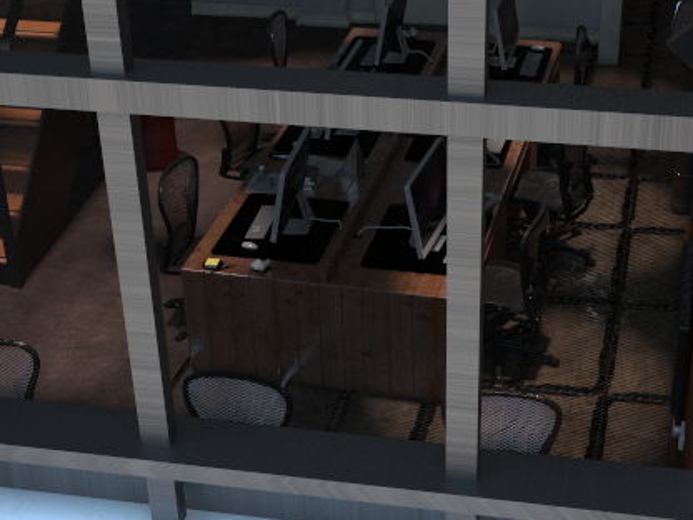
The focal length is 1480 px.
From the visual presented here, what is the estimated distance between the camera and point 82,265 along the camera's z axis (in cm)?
1055

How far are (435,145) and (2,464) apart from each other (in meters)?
6.10

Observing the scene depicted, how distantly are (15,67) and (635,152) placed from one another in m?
9.75

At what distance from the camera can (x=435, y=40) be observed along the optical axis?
1212 cm

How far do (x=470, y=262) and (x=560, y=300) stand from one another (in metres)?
7.45

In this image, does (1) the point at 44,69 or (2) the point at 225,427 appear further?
(2) the point at 225,427

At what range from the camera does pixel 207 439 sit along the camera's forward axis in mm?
2977

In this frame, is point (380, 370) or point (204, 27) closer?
point (380, 370)

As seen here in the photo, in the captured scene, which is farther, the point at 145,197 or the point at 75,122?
the point at 75,122

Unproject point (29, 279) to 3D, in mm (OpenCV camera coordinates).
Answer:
(-2217, 138, 10407)

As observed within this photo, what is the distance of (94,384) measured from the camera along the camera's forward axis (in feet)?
30.3

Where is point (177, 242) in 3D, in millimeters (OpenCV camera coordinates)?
(-1102, -111, 9703)

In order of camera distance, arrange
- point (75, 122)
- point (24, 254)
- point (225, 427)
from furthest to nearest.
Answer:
point (75, 122) > point (24, 254) > point (225, 427)

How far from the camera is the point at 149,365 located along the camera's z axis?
287cm

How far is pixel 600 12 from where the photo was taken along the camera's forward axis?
1386cm

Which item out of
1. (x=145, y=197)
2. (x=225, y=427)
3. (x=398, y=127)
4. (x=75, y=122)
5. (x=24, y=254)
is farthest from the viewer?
(x=75, y=122)

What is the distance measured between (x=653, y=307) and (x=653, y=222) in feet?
3.97

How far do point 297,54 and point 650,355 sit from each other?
5764 millimetres

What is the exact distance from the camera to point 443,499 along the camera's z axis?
110 inches

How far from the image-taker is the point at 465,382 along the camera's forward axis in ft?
8.94

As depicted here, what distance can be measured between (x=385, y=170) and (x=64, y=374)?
8.33 ft

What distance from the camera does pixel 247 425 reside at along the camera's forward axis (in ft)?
9.88

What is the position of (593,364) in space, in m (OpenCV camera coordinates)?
(1.56, 0.66, 9.25)
